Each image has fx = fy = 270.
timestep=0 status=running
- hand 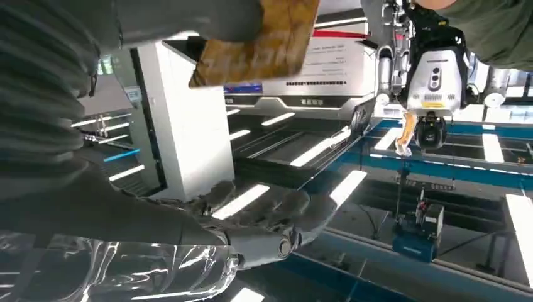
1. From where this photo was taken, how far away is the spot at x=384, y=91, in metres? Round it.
2.0 m
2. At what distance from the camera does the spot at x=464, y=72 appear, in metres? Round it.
1.6 m
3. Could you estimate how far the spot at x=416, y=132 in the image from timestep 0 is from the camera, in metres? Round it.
1.9 m
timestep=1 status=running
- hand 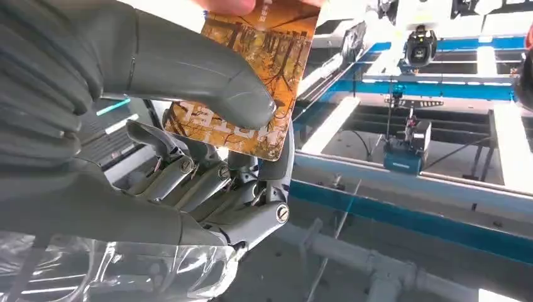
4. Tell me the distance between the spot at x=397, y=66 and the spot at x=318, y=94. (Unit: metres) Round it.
1.9 m
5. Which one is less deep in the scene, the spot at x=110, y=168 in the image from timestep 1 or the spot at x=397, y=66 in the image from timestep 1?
The spot at x=397, y=66 in the image from timestep 1
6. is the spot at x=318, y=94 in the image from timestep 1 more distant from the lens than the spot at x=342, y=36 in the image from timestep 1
No
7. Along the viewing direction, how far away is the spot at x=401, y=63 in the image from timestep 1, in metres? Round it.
2.0 m
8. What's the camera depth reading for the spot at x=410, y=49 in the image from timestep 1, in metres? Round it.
1.9 m
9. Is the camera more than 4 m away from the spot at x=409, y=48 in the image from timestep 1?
No
